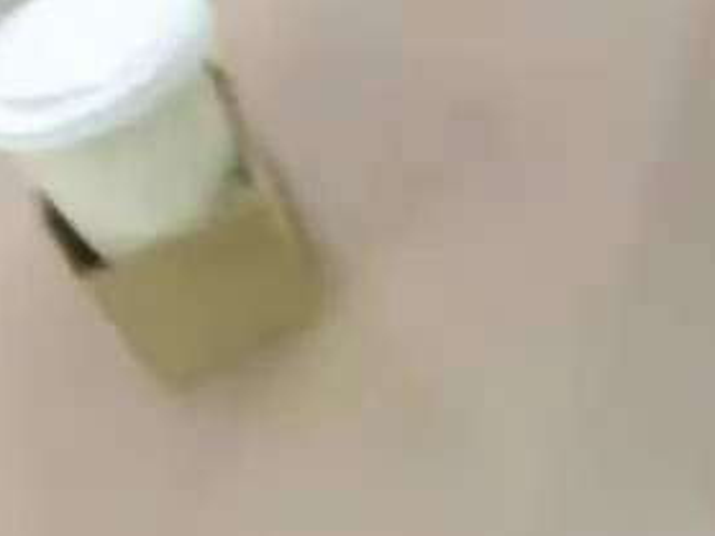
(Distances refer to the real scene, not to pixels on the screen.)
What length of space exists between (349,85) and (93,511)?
0.265 metres

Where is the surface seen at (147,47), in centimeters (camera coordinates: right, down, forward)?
(-7.9, -8.3, 33.8)

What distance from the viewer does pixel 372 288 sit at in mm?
432

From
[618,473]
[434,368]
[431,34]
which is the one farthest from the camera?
[431,34]

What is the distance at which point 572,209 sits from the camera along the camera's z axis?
1.411ft

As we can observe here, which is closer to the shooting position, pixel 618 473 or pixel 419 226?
pixel 618 473

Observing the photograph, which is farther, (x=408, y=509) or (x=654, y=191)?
(x=654, y=191)

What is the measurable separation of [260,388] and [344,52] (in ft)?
0.727

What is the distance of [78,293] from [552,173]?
0.250 metres

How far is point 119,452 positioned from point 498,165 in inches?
8.93

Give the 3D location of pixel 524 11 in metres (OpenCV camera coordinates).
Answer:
(0.092, -0.151, 0.527)

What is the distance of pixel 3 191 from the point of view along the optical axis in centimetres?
55.2

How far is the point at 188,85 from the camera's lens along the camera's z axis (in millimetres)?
355

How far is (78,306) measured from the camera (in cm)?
47.6

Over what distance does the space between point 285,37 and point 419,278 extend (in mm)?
214

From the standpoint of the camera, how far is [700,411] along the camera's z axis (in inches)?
13.89

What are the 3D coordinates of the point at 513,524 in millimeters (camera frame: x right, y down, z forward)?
(59, 98, 347)

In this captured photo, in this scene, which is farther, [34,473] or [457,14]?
[457,14]

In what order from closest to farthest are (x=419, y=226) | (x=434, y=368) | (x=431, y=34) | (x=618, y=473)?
(x=618, y=473) → (x=434, y=368) → (x=419, y=226) → (x=431, y=34)

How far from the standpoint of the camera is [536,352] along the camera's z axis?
0.389 m

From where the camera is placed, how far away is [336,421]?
0.395 meters

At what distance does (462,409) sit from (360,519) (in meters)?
0.063

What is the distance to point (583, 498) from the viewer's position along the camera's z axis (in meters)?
0.345
